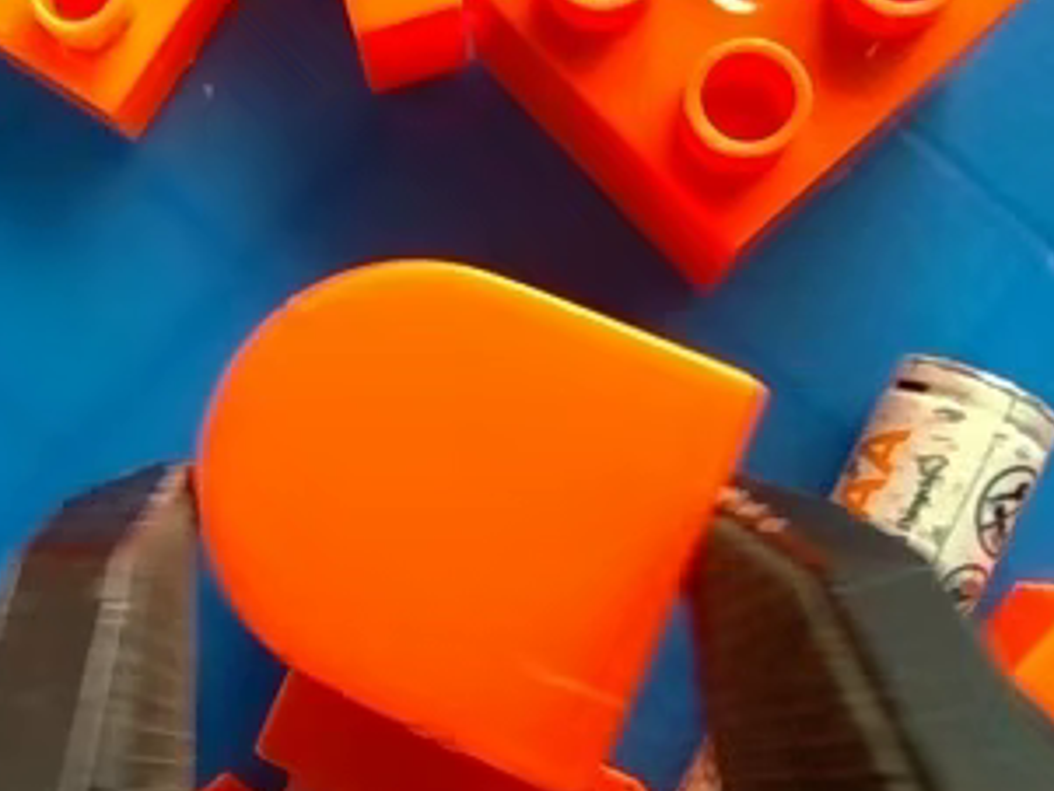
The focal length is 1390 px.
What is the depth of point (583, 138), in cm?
11.8
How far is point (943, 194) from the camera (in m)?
0.122
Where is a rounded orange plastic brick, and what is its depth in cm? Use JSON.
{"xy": [456, 502], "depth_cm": 9.1}
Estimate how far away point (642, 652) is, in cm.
9.0
